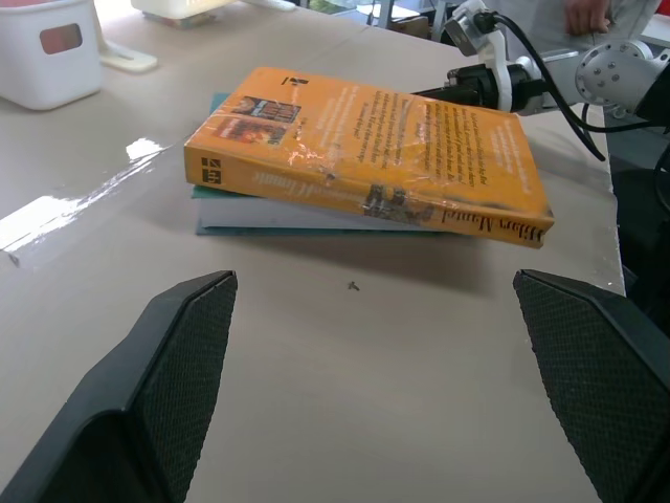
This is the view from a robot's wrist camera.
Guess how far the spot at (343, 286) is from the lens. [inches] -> Close to 9.6 inches.
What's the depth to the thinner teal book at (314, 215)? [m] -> 0.267 metres or so.
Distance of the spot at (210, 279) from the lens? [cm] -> It's about 9.1 centimetres away.
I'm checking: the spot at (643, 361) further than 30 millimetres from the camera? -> Yep
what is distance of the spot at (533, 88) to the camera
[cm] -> 37.8 centimetres from the camera.
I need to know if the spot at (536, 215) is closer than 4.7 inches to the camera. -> Nope
